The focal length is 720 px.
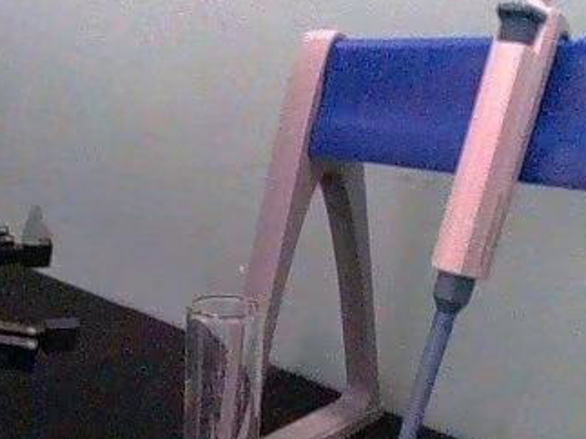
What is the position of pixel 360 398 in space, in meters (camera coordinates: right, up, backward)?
(0.048, -0.130, -0.525)

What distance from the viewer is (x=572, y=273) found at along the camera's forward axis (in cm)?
45.9

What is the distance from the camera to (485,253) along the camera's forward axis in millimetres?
326

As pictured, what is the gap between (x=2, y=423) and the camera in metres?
0.478

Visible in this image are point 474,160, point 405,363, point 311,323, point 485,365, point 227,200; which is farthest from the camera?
point 227,200

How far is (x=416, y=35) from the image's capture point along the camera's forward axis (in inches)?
19.65

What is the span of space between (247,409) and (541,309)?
0.371 meters

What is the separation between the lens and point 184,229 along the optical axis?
671 mm

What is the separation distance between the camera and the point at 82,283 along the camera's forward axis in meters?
0.793

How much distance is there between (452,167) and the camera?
0.360m

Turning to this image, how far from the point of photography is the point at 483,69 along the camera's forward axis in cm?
35.8

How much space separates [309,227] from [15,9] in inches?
18.30

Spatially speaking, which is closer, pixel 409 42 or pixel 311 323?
pixel 409 42

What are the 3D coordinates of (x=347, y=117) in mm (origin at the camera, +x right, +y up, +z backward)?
(29, 56, -402)

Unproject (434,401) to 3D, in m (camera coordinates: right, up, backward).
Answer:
(0.100, -0.131, -0.527)

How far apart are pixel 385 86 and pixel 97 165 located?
43.4 centimetres

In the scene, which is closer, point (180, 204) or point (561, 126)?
point (561, 126)

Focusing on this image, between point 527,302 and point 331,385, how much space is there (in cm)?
18.0

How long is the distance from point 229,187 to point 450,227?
328 millimetres

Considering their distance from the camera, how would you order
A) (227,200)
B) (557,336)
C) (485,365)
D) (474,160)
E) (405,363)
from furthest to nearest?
(227,200) > (405,363) > (485,365) > (557,336) > (474,160)

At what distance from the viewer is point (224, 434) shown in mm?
139

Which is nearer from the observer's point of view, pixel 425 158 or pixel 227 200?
pixel 425 158

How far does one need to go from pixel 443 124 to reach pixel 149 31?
381 mm
